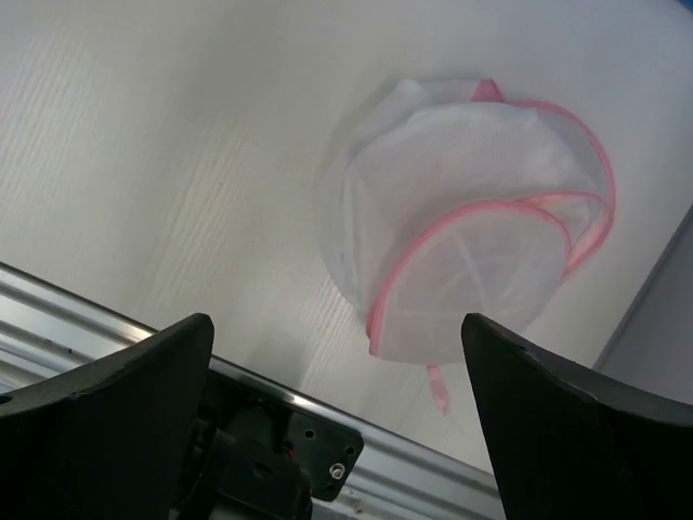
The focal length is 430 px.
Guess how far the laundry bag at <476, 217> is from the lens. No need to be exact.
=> 12 in
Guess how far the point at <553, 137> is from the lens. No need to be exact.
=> 11 in
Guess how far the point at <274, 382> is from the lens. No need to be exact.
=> 14 in
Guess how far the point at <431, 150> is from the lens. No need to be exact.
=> 12 in
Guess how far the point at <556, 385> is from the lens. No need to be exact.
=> 3 in
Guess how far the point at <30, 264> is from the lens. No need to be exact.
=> 13 in
